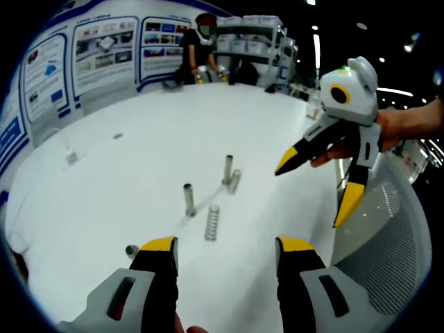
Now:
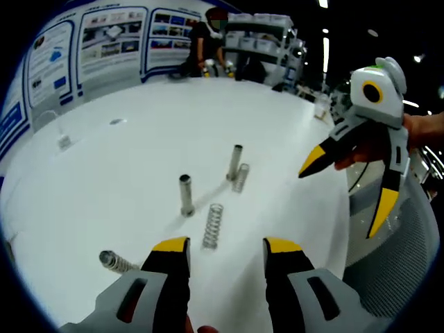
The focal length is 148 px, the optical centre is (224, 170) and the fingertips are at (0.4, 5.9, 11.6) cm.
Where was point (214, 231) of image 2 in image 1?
[213, 227]
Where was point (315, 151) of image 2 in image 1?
[289, 152]
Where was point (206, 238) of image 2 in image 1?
[207, 233]
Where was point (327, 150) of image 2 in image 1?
[299, 150]
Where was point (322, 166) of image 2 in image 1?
[296, 165]
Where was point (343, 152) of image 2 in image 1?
[317, 151]
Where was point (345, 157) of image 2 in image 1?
[320, 155]
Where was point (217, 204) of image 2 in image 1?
[215, 205]
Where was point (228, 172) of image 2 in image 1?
[223, 178]
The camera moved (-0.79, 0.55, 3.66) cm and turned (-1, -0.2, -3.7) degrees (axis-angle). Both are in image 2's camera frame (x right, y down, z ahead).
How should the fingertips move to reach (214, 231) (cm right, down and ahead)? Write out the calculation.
Match in image 1: (213, 227)
Lens distortion: small
Without the rotation = (213, 227) rotated by (1, 0.2, 3.7) degrees = (210, 223)
Parallax in y = 223 − 231 = -8 px, too small to triangulate
Estimated depth ≈ 15.8 cm
Right of the camera ≈ -1.2 cm
Down from the camera ≈ 7.0 cm
From the fingertips = (right, down, depth) − fingertips = (-1.2, 7.0, 15.8) − (0.4, 5.9, 11.6) = (-1.6, 1.1, 4.2) cm
Would the fingertips close on that exact spot? no
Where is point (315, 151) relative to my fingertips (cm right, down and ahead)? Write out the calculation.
Match in image 1: (289, 152)
Lens distortion: too large to triangulate
Estimated depth ≈ 16.1 cm
Right of the camera ≈ 11.6 cm
Down from the camera ≈ -2.3 cm
From the fingertips = (right, down, depth) − fingertips = (11.6, -2.3, 16.1) − (0.4, 5.9, 11.6) = (11.2, -8.2, 4.5) cm
Would the fingertips close on that exact spot? no
